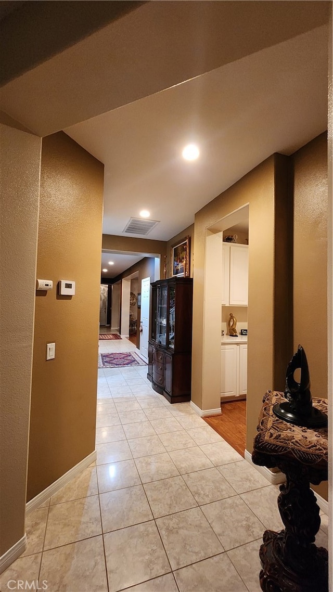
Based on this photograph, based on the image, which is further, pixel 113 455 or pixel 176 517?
pixel 113 455

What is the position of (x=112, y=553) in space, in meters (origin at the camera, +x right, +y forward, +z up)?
(-0.31, 1.29, -1.45)

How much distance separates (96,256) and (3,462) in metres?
1.53

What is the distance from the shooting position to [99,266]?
211cm

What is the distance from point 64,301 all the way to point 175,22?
1.61m

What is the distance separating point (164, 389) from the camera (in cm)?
356

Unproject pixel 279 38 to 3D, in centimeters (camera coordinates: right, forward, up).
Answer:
(40, 81, 91)

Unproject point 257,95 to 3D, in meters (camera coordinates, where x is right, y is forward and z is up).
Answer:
(0.56, 1.40, 1.22)

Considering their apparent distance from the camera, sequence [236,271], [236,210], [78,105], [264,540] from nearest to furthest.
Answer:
1. [78,105]
2. [264,540]
3. [236,210]
4. [236,271]

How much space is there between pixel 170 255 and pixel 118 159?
2.61m

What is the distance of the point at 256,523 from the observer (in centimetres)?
150

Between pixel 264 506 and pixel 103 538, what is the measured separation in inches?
43.5

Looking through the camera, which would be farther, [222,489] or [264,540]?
[222,489]

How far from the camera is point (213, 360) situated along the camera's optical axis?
305 centimetres

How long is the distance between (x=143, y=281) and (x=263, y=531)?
17.5 feet

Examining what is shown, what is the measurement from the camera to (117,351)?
21.7 feet

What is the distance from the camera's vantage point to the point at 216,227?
2941 mm

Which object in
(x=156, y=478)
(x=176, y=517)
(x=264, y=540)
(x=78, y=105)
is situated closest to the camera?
(x=78, y=105)

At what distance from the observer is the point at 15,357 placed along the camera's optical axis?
1.23 m

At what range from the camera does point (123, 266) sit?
821 centimetres

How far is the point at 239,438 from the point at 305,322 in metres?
1.55

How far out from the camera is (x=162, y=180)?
2438mm

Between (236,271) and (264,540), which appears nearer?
(264,540)
